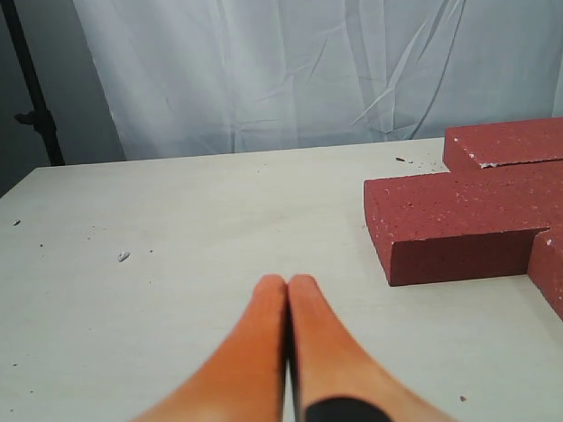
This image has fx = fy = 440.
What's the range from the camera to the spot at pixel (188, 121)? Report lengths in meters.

0.712 metres

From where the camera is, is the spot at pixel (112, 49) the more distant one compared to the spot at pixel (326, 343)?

Yes

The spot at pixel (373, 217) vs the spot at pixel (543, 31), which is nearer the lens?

The spot at pixel (373, 217)

